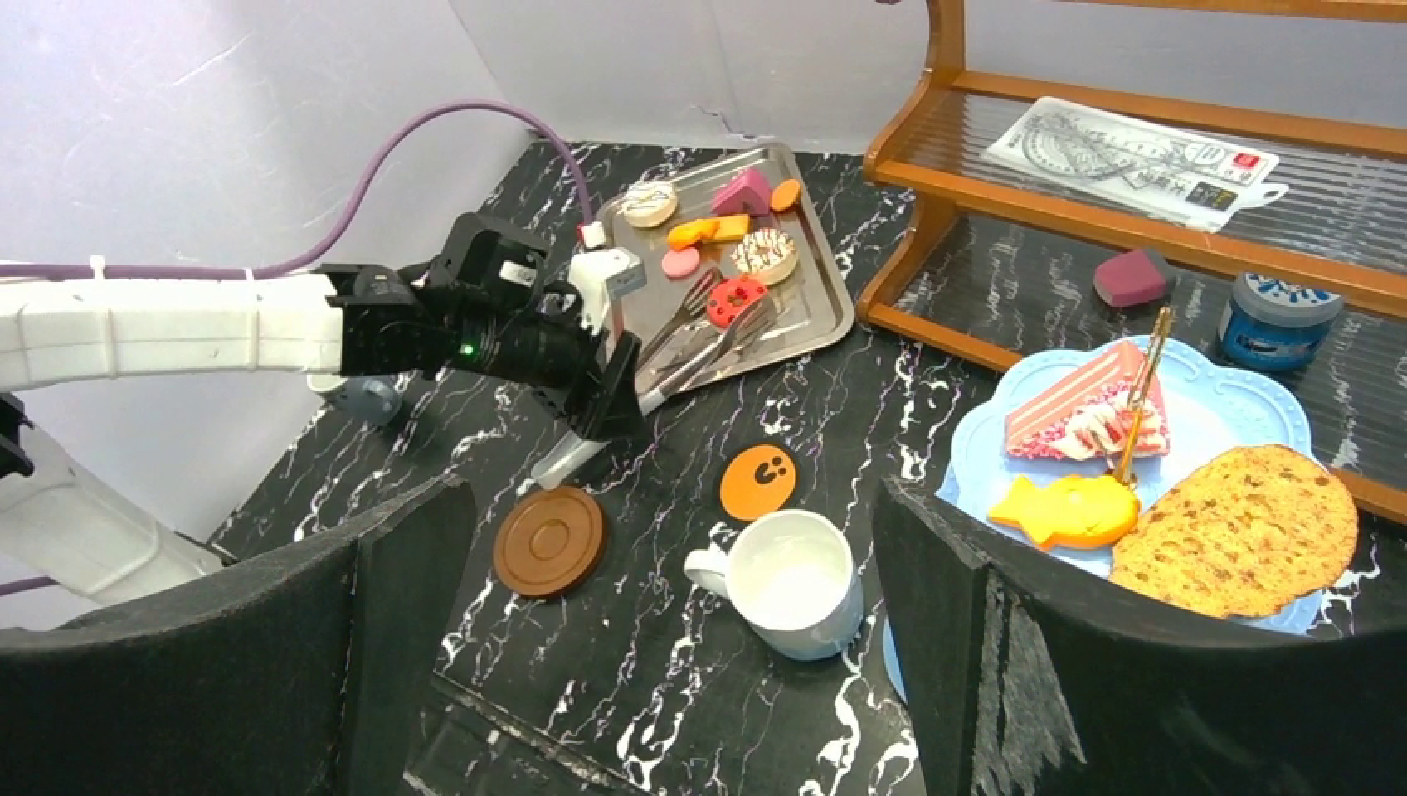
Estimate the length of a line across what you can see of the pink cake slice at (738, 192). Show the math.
True size ≈ 6.1 cm
Edge pixels: (717, 192), (770, 192)
Size in pixels = 770 - 717 = 53 px
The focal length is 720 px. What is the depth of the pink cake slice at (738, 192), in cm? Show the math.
Distance = focal length · true size / size in pixels = 720 · 6.1 / 53 = 82.9 cm
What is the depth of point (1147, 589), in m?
0.294
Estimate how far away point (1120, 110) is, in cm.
54.3
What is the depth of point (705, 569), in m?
0.519
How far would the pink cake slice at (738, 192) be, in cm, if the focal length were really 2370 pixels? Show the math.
Distance = focal length · true size / size in pixels = 2370 · 6.1 / 53 = 272.8 cm
